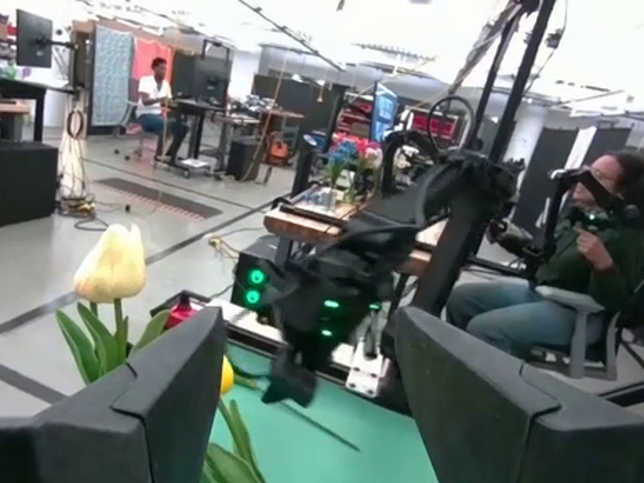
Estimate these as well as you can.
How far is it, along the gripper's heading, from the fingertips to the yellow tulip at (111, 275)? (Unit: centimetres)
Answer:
15.8
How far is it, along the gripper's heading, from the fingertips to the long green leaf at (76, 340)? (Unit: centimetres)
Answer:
17.2
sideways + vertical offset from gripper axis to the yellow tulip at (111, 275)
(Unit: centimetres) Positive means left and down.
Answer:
(11.2, 5.2)
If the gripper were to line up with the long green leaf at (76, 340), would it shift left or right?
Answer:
left
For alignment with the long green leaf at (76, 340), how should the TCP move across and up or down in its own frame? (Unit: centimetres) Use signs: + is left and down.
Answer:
(14.8, 10.7)
